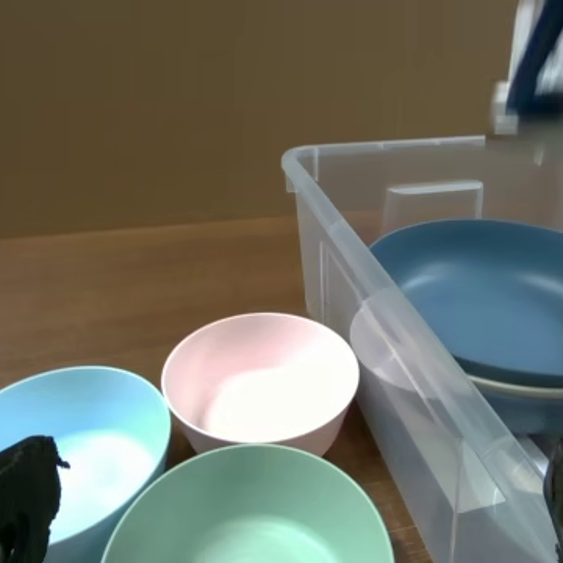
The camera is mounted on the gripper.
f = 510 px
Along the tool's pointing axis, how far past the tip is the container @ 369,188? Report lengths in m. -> 0.35 metres
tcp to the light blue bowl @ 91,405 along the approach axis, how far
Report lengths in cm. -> 18 centimetres
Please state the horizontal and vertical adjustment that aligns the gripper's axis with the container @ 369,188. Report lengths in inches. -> right: 2 inches and down: 2 inches
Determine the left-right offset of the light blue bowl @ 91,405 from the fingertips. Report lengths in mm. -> left: 133 millimetres
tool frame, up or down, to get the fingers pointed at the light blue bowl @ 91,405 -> down
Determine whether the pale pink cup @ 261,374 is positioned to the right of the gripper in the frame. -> no
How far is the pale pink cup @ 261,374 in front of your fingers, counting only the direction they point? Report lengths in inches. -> 9 inches
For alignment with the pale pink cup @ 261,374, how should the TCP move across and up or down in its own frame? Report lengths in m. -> left: 0.03 metres and down: 0.14 metres
